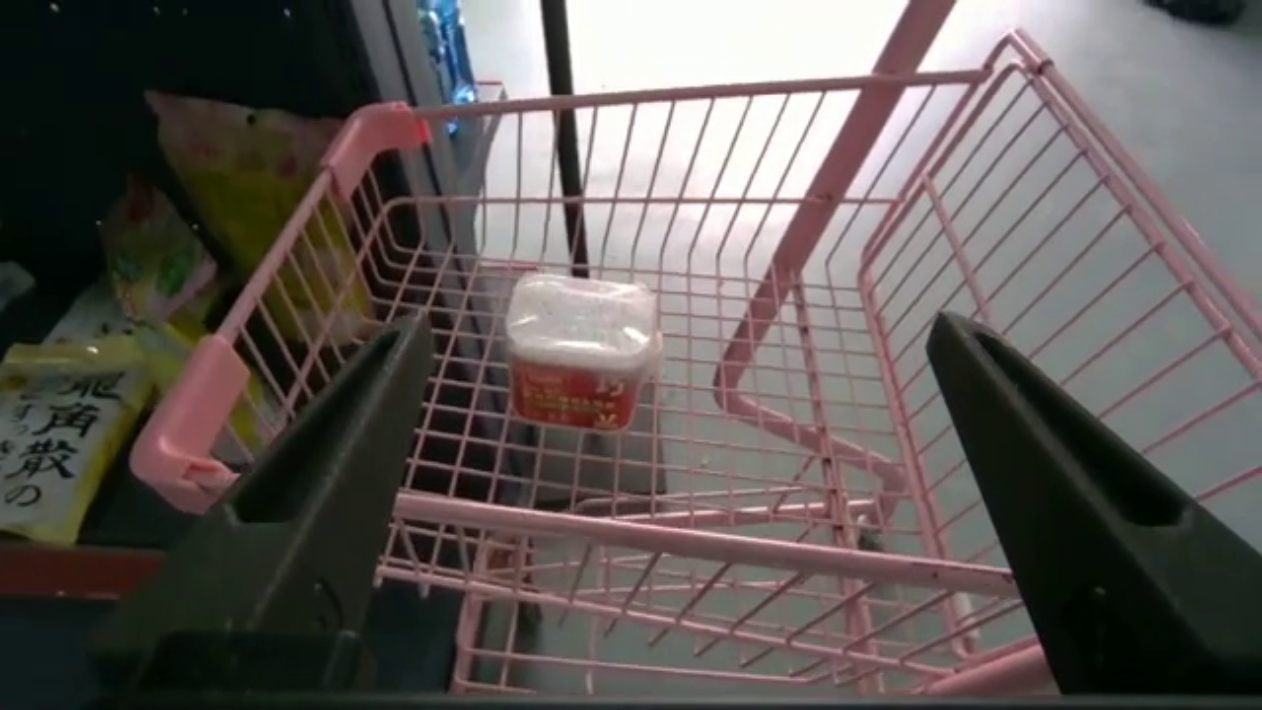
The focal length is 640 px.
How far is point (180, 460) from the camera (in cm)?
26.0
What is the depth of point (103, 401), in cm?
51.4
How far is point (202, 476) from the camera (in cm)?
25.7
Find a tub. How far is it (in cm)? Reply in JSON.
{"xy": [578, 354], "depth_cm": 36.1}
